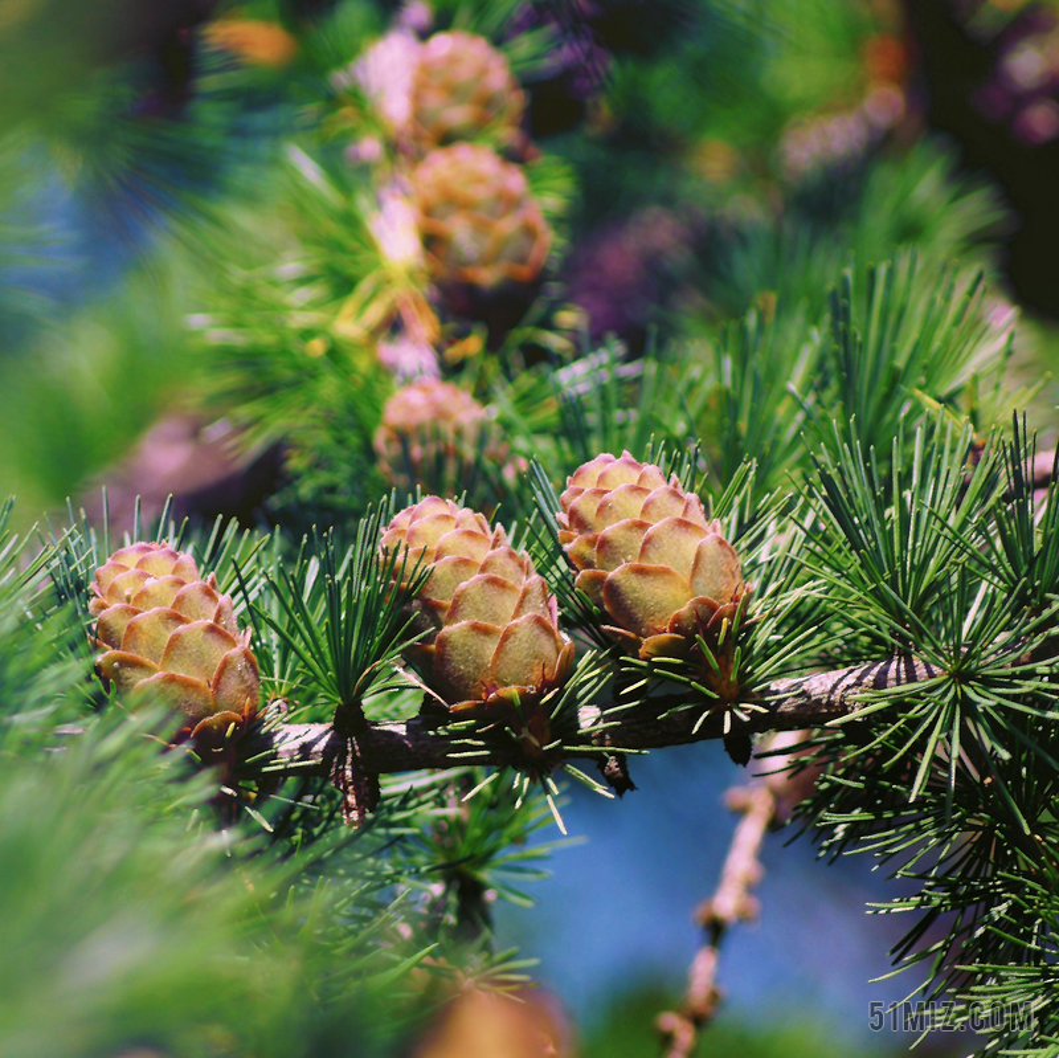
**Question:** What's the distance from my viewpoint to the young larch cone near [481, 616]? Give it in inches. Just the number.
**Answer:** 5.1

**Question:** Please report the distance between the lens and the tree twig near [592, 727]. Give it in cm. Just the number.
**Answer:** 13.2

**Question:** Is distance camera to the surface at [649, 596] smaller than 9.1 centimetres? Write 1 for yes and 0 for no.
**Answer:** 0

